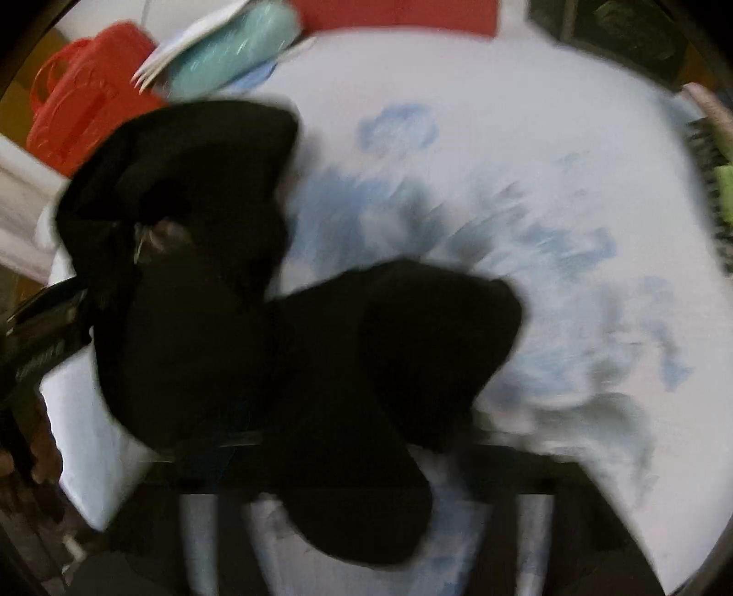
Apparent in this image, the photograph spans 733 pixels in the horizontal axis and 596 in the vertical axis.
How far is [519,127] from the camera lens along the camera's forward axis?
145mm

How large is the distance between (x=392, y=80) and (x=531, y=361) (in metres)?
0.237

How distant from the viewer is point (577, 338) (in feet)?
0.365

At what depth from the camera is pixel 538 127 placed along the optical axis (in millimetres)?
141

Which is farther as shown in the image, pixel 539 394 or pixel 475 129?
pixel 475 129

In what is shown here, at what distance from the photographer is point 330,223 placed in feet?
0.522

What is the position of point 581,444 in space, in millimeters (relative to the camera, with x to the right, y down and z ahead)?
(111, 69, 98)

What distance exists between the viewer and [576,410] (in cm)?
10.4

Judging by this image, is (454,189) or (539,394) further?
(454,189)

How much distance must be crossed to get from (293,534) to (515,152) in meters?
0.272

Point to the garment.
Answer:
(206, 321)

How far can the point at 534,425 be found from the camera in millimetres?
109

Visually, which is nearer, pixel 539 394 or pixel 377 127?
pixel 539 394

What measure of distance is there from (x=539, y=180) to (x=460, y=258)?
0.078m

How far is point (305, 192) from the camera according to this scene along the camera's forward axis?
17.0 cm

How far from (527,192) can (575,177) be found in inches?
1.75

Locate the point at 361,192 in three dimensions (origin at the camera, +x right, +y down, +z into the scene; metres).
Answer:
(-0.001, -0.070, 0.159)

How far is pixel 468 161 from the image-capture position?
147 mm
